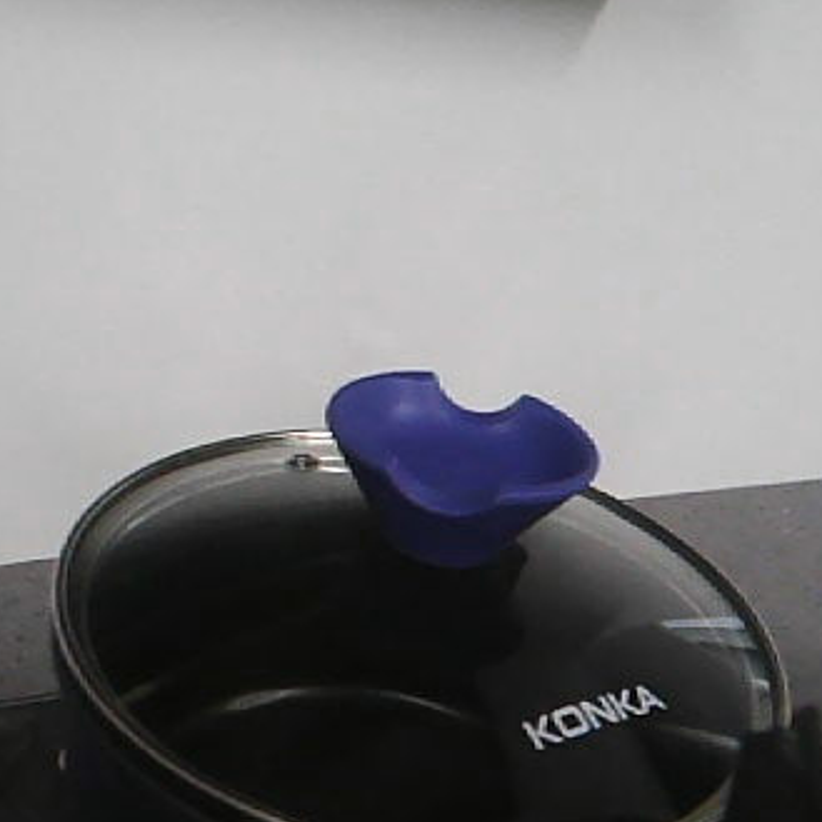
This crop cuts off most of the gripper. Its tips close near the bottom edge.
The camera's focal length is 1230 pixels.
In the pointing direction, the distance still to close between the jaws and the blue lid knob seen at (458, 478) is 161 millimeters.
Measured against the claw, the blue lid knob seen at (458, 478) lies right.
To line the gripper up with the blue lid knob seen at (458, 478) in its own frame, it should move 16 millimeters right and 29 millimeters down.
